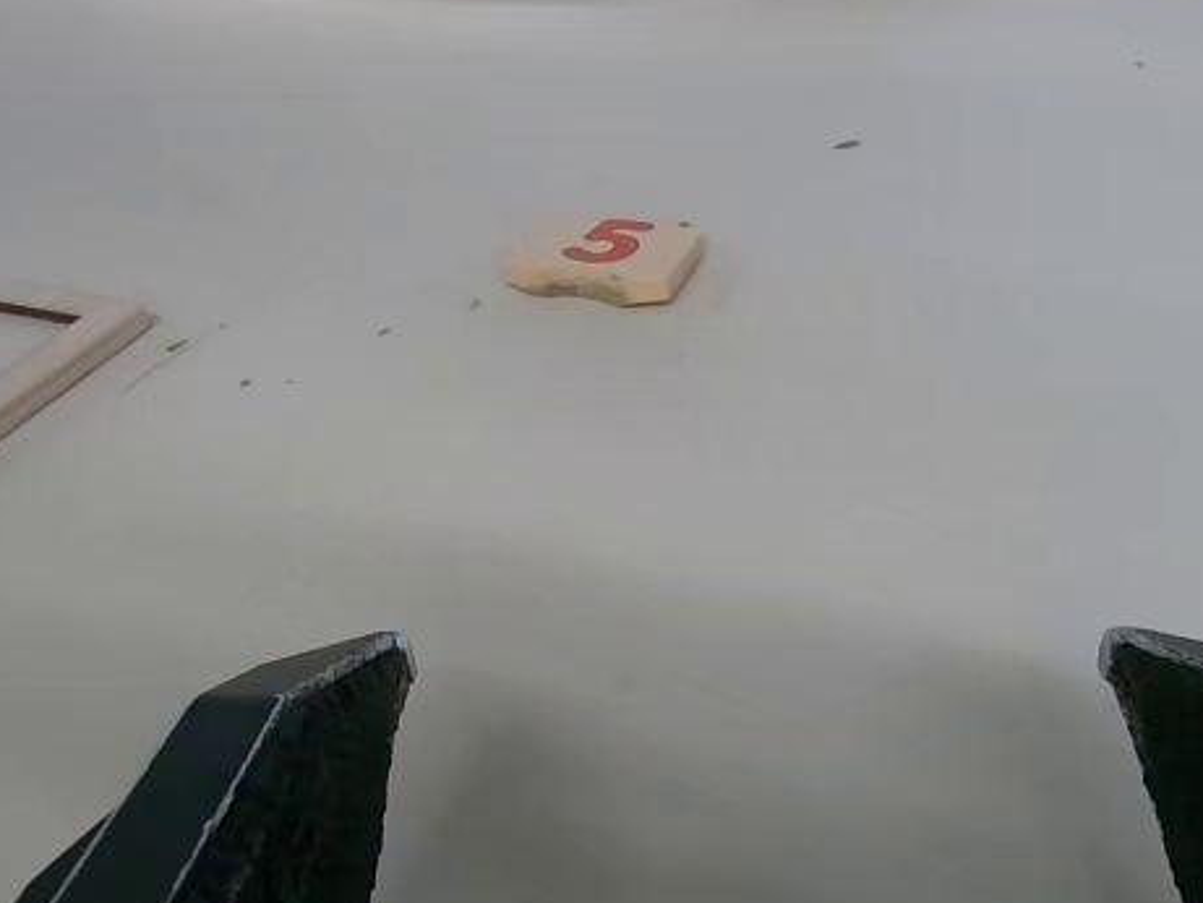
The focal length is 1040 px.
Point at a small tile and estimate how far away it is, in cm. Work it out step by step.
Position in the image: (624, 262)
Edges: (511, 253), (696, 266)
Span in pixels = sqrt((696 - 511)^2 + (266 - 253)^2) = 185 px
Physical span: about 3.7 cm
Depth = focal length * physical span / span in pixels = 1040 * 3.7 / 185 = 20.8 cm
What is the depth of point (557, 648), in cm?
13.0
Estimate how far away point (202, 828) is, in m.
0.06
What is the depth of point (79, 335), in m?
0.19
